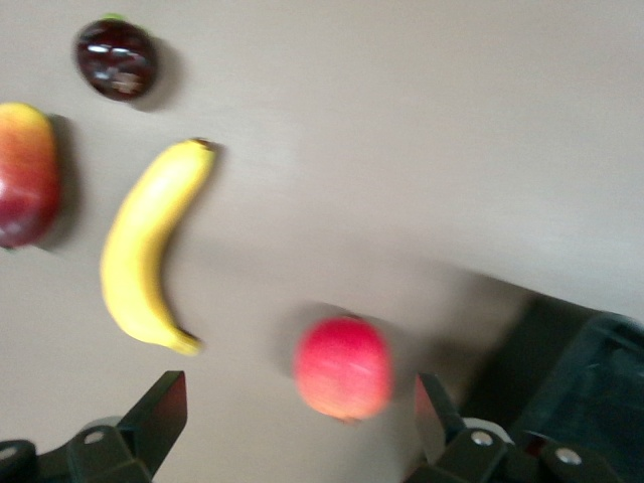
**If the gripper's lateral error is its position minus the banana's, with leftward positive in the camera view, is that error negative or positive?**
Negative

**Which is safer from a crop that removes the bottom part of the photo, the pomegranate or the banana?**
The banana

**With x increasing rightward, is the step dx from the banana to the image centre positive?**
Yes

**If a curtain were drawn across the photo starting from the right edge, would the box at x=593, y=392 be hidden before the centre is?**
Yes

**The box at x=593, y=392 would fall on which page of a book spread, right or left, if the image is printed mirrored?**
Left

